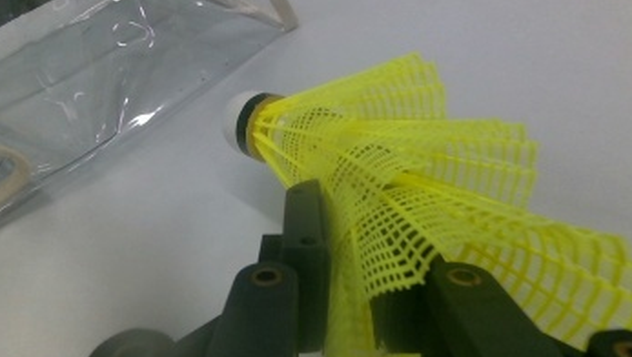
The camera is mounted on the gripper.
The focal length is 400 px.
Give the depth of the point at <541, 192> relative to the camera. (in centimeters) 15.0 centimeters.
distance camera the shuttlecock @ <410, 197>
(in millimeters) 93 millimeters.
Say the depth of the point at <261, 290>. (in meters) 0.065 meters.
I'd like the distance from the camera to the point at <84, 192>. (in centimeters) 19.8 centimeters.
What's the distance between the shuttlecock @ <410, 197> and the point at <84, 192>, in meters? 0.175 meters.
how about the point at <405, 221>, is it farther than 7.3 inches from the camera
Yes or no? No.
